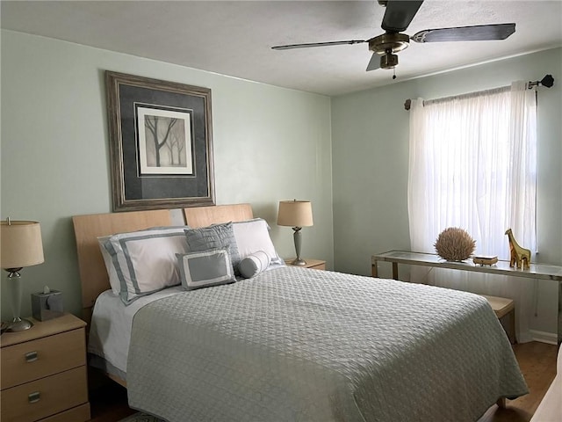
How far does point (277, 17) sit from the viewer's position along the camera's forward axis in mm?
2545

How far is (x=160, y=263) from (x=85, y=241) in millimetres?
585

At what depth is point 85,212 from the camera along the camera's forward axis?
3006mm

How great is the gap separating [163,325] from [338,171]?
3277 millimetres

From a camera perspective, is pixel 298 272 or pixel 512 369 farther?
pixel 298 272

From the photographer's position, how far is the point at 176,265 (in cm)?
289

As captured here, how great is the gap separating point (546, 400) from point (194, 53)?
305 centimetres

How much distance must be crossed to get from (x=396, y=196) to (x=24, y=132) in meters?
3.50

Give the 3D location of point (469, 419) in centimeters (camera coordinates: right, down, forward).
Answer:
(98, 108, 215)

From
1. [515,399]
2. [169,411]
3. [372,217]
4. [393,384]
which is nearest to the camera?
[393,384]

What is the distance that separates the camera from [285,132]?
454 centimetres

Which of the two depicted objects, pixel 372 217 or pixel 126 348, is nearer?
pixel 126 348

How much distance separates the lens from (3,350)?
2221 millimetres

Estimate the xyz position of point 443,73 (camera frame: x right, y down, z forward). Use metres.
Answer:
(1.60, -1.36, 4.07)

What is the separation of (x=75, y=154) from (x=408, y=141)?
10.5 feet

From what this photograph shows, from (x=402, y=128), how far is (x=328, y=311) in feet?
9.22

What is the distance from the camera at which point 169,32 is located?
276cm

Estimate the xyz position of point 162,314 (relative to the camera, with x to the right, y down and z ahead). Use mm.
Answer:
(-672, 583, 2334)

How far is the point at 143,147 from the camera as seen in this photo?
3328 millimetres

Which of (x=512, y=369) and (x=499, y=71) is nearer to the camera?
(x=512, y=369)

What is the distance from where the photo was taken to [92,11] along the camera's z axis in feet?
7.91

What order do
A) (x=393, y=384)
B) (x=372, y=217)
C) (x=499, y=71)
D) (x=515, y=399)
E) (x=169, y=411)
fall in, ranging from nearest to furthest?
(x=393, y=384)
(x=169, y=411)
(x=515, y=399)
(x=499, y=71)
(x=372, y=217)

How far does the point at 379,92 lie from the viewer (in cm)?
459
